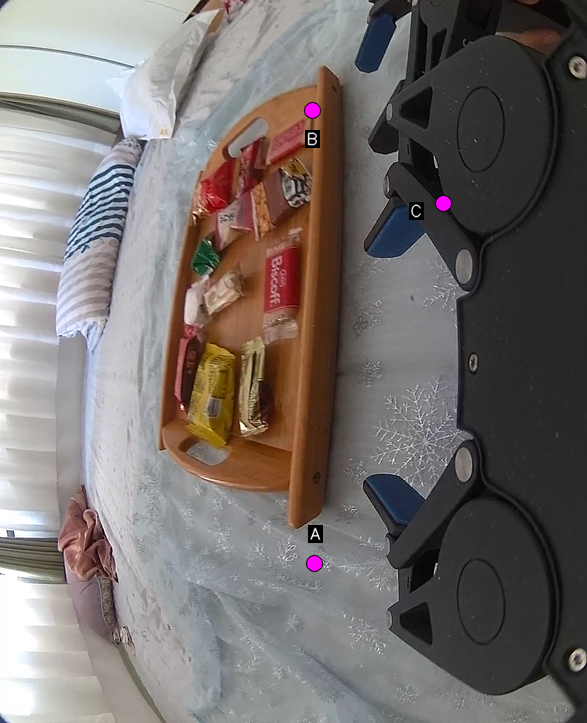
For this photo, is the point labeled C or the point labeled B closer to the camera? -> The point labeled C.
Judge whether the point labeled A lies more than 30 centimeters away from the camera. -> No.
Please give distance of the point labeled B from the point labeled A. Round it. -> 37 centimeters.
